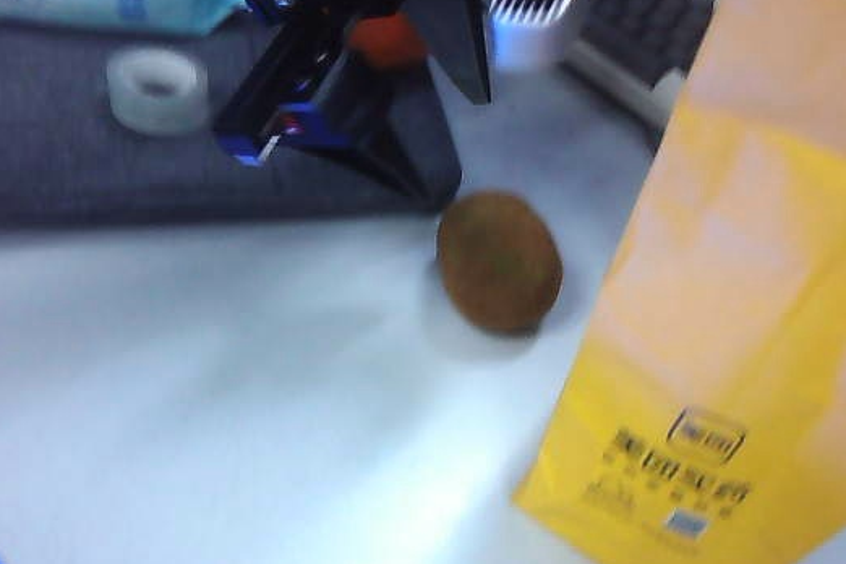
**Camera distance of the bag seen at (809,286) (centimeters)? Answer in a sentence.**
I'd say 17.1 cm.

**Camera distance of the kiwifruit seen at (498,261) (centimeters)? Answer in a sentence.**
I'd say 34.0 cm.

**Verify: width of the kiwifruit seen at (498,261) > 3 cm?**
yes

